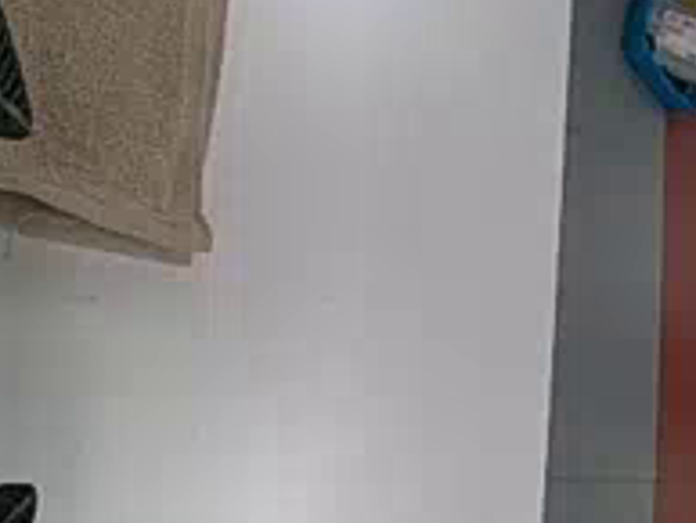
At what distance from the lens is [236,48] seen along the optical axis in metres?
0.328

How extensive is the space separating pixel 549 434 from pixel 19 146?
5.363 feet

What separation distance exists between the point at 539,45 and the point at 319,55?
0.547 feet

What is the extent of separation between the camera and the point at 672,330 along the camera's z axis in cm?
213.4

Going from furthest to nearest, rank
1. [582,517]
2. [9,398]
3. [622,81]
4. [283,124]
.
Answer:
[622,81]
[582,517]
[283,124]
[9,398]

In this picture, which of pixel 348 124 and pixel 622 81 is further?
pixel 622 81

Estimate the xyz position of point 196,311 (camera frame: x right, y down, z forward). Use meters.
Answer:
(-0.059, 0.020, 0.302)

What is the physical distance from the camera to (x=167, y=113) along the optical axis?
0.960ft

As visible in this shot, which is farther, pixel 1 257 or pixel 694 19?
pixel 694 19

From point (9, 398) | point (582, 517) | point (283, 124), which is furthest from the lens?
point (582, 517)

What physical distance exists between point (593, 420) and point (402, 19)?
5.361 feet

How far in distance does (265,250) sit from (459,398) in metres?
0.134

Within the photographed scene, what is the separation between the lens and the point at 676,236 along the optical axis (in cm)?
218.5

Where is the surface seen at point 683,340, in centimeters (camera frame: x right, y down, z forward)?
(92.6, 22.1, 216.9)

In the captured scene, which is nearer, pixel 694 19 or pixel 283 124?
pixel 283 124

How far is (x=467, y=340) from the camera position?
39.9cm

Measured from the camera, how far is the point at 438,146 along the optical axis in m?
0.399

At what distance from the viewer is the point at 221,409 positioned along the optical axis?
0.304 m

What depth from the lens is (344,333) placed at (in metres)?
0.348

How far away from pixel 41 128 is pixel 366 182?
0.150m

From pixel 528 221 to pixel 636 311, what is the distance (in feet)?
5.608

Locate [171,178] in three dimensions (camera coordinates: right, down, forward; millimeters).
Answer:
(-65, -30, 290)

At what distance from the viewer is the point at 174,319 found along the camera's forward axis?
0.970 feet
